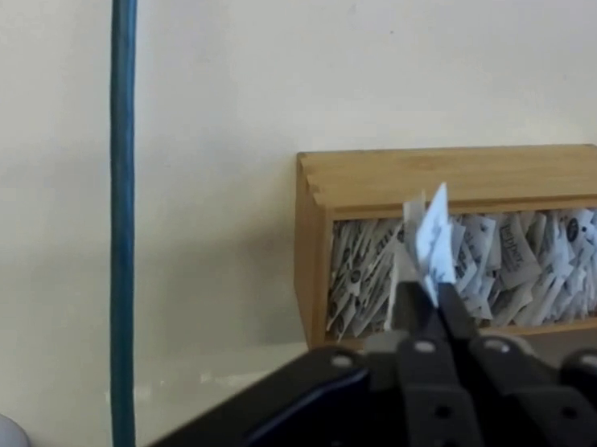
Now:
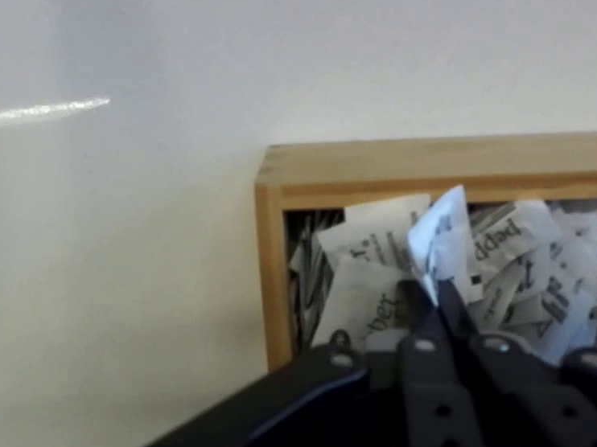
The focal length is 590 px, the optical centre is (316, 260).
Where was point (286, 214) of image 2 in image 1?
[334, 223]
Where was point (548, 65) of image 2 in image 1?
[483, 105]
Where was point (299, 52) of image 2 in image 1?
[325, 91]
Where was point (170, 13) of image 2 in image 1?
[238, 61]
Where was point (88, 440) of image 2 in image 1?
[144, 350]
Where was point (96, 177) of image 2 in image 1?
[171, 171]
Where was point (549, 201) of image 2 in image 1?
[485, 212]
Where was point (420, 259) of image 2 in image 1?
[422, 259]
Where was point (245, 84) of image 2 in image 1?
[286, 111]
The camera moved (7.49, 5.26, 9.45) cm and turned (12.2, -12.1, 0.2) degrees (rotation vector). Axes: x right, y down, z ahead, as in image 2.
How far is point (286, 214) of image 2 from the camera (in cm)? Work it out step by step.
In image 1: (334, 223)
Lens distortion: small
Without the rotation = (334, 223) rotated by (-12.2, 12.1, -0.2) degrees = (463, 350)
Shift in x = 463 - 286 = 177 px
Pixels from centre = 463 - 316 = 147 px
Depth = (focal length * move right - pixels from centre * move ahead) / shift = (590 * 7.49 - 147 * 9.45) / 177 = (4419.1 - 1389.15) / 177 = 3029.95 / 177 = 17.1 cm
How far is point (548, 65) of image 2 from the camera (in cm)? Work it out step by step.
In image 1: (483, 105)
Lens distortion: small
Without the rotation = (483, 105) rotated by (-12.2, 12.1, -0.2) degrees = (620, 226)
Shift in y = 226 - 65 = 161 px
Pixels from centre = 226 - 260 = -34 px
Depth = (focal length * move down - pixels from centre * move ahead) / shift = (590 * 5.26 - (-34) * 9.45) / 161 = (3103.4 - (-321.3)) / 161 = 3424.7 / 161 = 21.3 cm
